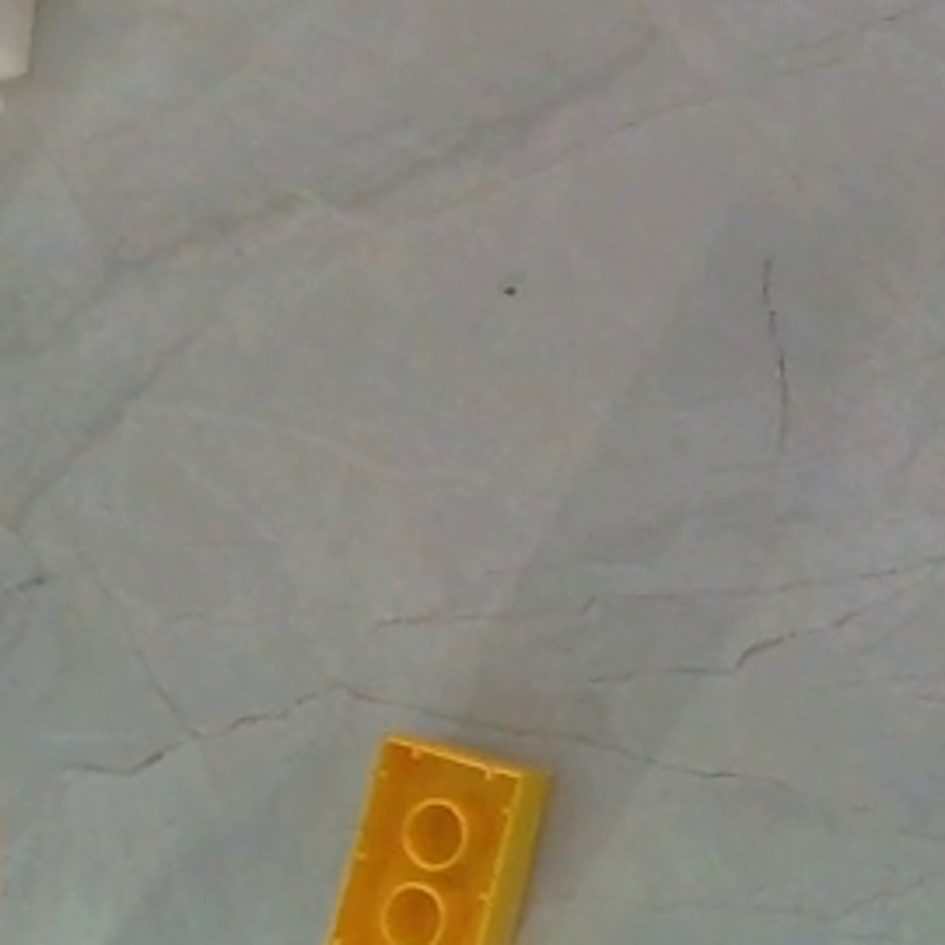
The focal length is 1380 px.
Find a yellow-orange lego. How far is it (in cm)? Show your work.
Location: (432, 876)
Opposite edges: (349, 861), (522, 907)
Size in the image = sqrt((522 - 349)**2 + (907 - 861)**2) = 179 px
True size ~ 3.5 cm
Depth = focal length * true size / size in the image = 1380 * 3.5 / 179 = 27.0 cm
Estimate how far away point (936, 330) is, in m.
0.301
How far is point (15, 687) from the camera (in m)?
0.325
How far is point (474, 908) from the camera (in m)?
0.265
